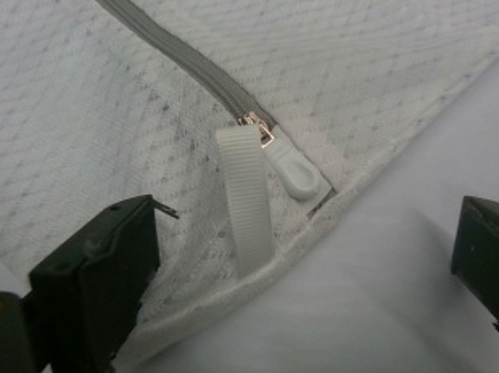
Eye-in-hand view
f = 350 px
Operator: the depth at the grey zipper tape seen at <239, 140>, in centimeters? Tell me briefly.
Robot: I'd say 9.7 cm.
